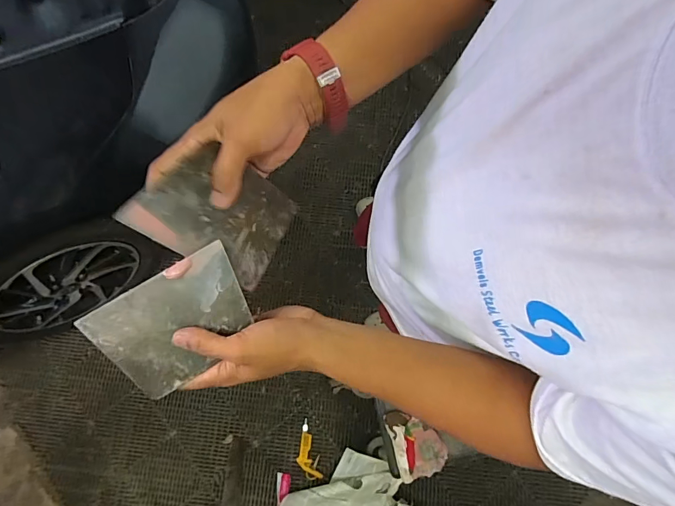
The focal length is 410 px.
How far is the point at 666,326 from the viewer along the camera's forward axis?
20.4 centimetres

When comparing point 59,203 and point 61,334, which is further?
point 61,334

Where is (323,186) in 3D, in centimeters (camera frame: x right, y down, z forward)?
(-5.4, -25.8, 160.8)

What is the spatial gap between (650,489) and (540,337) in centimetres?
11.2

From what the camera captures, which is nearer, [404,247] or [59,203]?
[404,247]

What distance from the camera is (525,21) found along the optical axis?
27.6cm

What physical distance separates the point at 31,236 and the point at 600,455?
1.238 m

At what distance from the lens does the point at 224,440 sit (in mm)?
1379

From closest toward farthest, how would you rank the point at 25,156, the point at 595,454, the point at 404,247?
the point at 595,454
the point at 404,247
the point at 25,156

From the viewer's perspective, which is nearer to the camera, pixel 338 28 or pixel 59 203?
pixel 338 28

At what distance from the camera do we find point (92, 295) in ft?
4.317

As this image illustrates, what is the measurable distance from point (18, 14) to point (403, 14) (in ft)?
2.240

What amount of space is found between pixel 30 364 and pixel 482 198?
65.83 inches

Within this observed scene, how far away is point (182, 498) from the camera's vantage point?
135.3 cm

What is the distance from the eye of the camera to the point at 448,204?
0.345m

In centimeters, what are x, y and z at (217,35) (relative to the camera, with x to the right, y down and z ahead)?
(-28.2, -51.0, 96.6)

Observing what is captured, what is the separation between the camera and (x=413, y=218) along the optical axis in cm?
40.1

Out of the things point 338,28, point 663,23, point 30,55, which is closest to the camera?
point 663,23

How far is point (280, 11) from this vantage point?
5.624ft

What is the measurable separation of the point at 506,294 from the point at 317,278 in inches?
48.93

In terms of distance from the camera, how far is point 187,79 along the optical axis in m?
0.998

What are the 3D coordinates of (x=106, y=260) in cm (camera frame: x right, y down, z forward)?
(-70.4, 2.2, 125.7)
